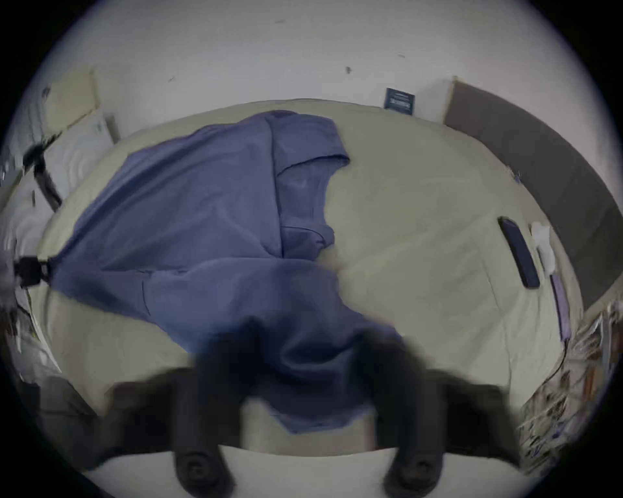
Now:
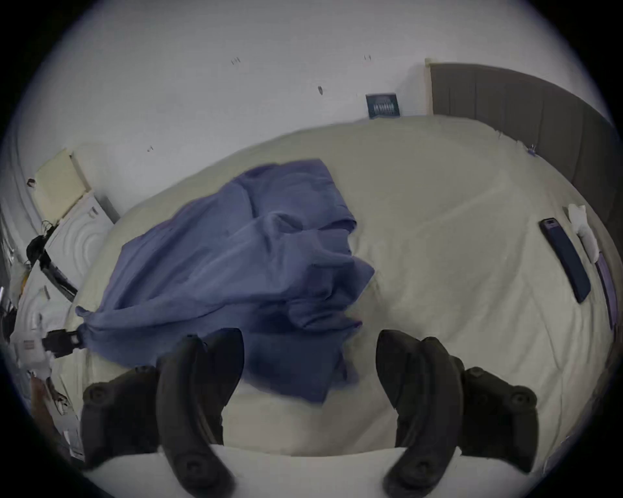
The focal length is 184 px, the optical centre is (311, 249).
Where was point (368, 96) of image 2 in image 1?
[389, 89]
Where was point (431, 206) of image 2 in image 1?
[408, 166]
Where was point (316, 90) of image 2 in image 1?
[344, 69]
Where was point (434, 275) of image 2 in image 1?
[400, 195]
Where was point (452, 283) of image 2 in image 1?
[412, 204]
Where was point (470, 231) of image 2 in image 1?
[434, 188]
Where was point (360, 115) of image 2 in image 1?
[375, 104]
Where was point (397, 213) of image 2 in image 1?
[382, 162]
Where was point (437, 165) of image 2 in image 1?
[424, 151]
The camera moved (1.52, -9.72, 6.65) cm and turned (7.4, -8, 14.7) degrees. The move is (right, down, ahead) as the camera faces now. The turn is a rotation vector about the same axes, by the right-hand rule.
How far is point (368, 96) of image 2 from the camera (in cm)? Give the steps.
In image 1: (389, 89)
Lens distortion: too large to triangulate
Depth by eye ≈ 68.0 cm
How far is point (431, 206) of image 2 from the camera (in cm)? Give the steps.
In image 1: (408, 166)
Lens distortion: too large to triangulate
Depth by eye ≈ 20.2 cm
